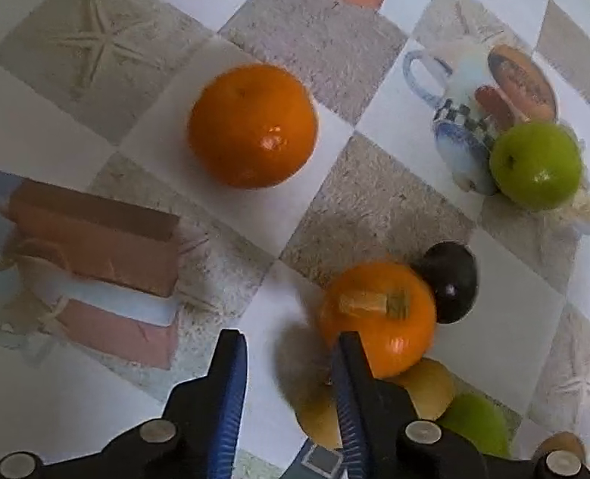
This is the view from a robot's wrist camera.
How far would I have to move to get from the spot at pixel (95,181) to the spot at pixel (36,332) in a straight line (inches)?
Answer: 2.1 in
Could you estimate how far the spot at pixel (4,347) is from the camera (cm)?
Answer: 12.2 cm
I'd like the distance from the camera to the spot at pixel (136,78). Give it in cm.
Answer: 15.1 cm
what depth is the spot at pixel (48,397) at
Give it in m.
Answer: 0.124 m
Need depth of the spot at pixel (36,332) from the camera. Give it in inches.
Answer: 5.0 in
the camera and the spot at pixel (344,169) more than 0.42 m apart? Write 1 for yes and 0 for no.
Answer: 0
